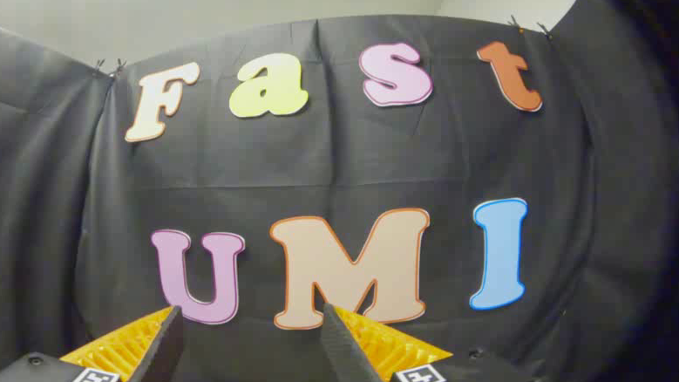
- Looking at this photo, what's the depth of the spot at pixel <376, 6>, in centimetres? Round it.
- ~86cm
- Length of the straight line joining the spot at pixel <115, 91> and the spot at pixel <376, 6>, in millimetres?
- ~1065mm
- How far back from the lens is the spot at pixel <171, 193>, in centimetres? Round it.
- ~67cm
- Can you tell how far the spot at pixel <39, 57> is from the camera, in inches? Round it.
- ~18in
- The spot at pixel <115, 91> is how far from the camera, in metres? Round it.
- ~0.78m
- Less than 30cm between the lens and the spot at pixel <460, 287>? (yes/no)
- no
